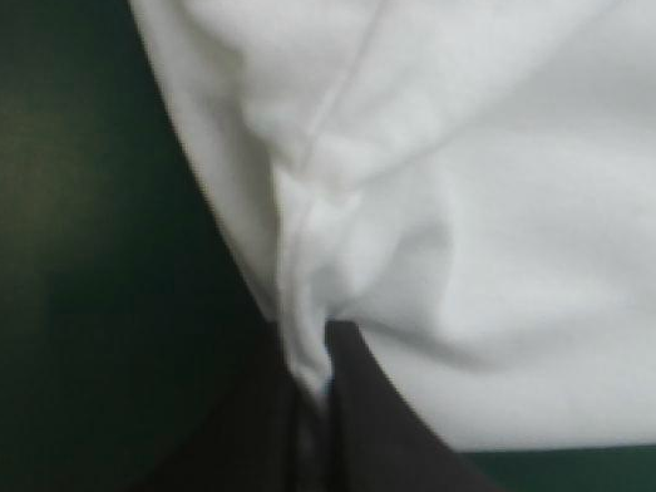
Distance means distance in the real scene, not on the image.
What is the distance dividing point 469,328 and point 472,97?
43 mm

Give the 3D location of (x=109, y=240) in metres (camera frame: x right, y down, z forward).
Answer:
(-0.041, -0.001, 0.117)

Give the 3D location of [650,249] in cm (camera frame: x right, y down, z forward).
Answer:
(6.1, 0.0, 12.1)

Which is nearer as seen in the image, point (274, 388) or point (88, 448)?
point (274, 388)

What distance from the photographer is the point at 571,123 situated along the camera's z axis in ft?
0.39

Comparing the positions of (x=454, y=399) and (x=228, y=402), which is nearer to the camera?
(x=228, y=402)

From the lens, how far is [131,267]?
0.389ft

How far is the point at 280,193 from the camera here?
110mm

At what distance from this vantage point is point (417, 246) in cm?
11.7

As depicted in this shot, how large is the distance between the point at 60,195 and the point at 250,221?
0.04 meters

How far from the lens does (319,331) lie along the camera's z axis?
0.11 metres

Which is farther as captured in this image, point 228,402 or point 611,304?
point 611,304

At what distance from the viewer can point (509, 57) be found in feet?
0.36

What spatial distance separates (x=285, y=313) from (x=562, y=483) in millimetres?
74

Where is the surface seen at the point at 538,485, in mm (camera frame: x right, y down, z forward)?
(44, 50, 138)

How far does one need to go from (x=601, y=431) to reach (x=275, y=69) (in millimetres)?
94

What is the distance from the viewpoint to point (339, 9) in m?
0.11

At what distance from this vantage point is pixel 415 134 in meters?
0.11

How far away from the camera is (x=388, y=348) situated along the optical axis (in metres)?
0.12

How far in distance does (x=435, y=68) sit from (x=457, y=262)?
0.04m

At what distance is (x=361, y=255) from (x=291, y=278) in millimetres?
14
